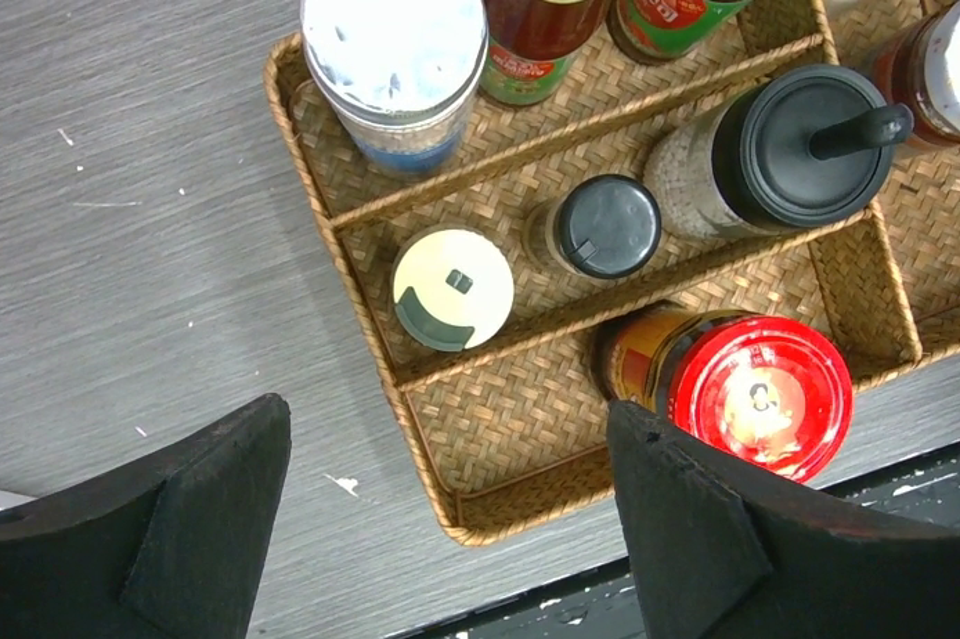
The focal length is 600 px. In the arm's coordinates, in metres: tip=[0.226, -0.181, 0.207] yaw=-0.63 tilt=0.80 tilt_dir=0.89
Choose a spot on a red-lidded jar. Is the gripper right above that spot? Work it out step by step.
Red-lidded jar: at (735, 372)
Spot straight below the gripper: (432, 342)
Error right in the picture ≈ 0.104 m
Error up in the picture ≈ 0.000 m
Picture right, in the arm's axes = (cos(yaw), sin(yaw)) = (cos(-0.63), sin(-0.63)) = (0.808, -0.589)
Picture up, in the arm's axes = (-sin(yaw), cos(yaw)) = (0.589, 0.808)
Move = error right × picture right + error up × picture up = 0.104 × (0.808, -0.589) + 0.000 × (0.589, 0.808) = (0.084, -0.061) m
New position = tip + move = (0.226, -0.181) + (0.084, -0.061) = (0.310, -0.242) m
Distance to move = √(0.084² + (-0.061)²) = 0.104 m
Lined up (within 0.02 m)? 0.104 ≥ 0.02, so no
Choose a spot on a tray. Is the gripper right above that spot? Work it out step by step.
Tray: at (498, 408)
Spot straight below the gripper: (432, 342)
Error right in the picture ≈ 0.038 m
Error up in the picture ≈ -0.039 m
Picture right, in the arm's axes = (cos(yaw), sin(yaw)) = (cos(-0.63), sin(-0.63)) = (0.808, -0.589)
Picture up, in the arm's axes = (-sin(yaw), cos(yaw)) = (0.589, 0.808)
Move = error right × picture right + error up × picture up = 0.038 × (0.808, -0.589) + (-0.039) × (0.589, 0.808) = (0.008, -0.054) m
New position = tip + move = (0.226, -0.181) + (0.008, -0.054) = (0.234, -0.235) m
Distance to move = √(0.008² + (-0.054)²) = 0.055 m
Lined up (within 0.02 m)? 0.055 ≥ 0.02, so no
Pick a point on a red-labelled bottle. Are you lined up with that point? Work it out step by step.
Red-labelled bottle: at (540, 28)
Spot straight below the gripper: (432, 342)
Error right in the picture ≈ 0.038 m
Error up in the picture ≈ 0.127 m
Picture right, in the arm's axes = (cos(yaw), sin(yaw)) = (cos(-0.63), sin(-0.63)) = (0.808, -0.589)
Picture up, in the arm's axes = (-sin(yaw), cos(yaw)) = (0.589, 0.808)
Move = error right × picture right + error up × picture up = 0.038 × (0.808, -0.589) + 0.127 × (0.589, 0.808) = (0.106, 0.080) m
New position = tip + move = (0.226, -0.181) + (0.106, 0.080) = (0.332, -0.101) m
Distance to move = √(0.106² + 0.080²) = 0.133 m
Lined up (within 0.02 m)? 0.133 ≥ 0.02, so no
